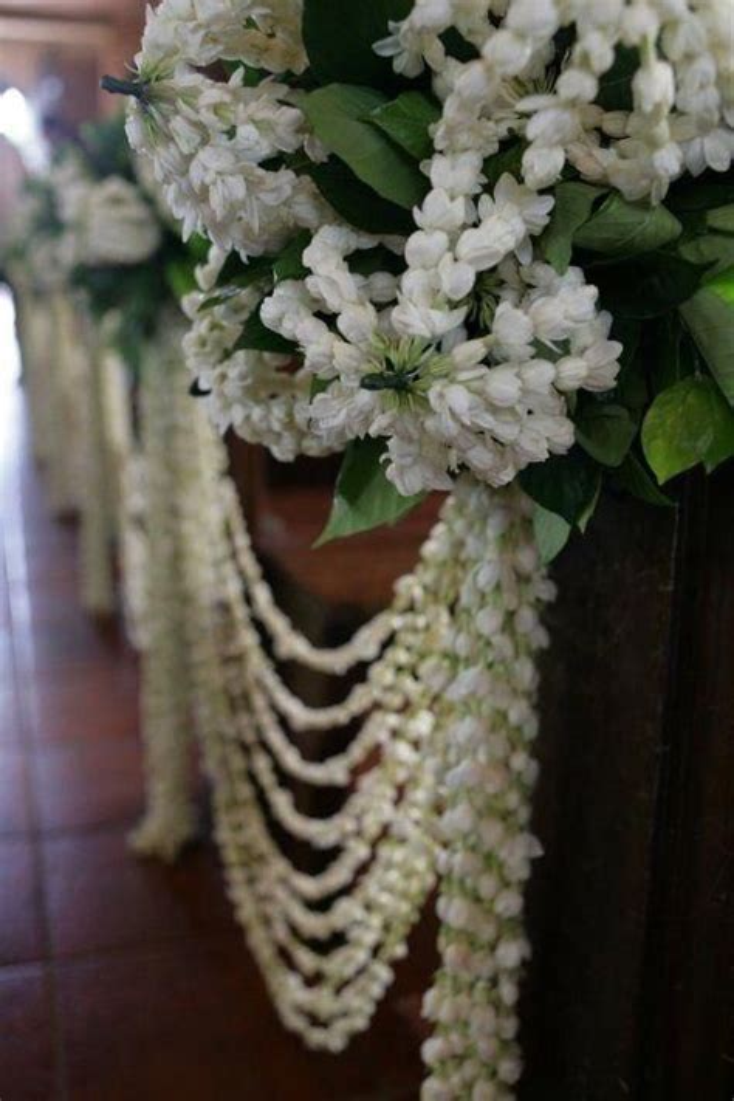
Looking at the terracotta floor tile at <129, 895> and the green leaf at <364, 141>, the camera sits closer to the green leaf.
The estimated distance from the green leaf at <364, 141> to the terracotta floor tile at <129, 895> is 4 feet.
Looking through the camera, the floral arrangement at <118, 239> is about 7 feet away.
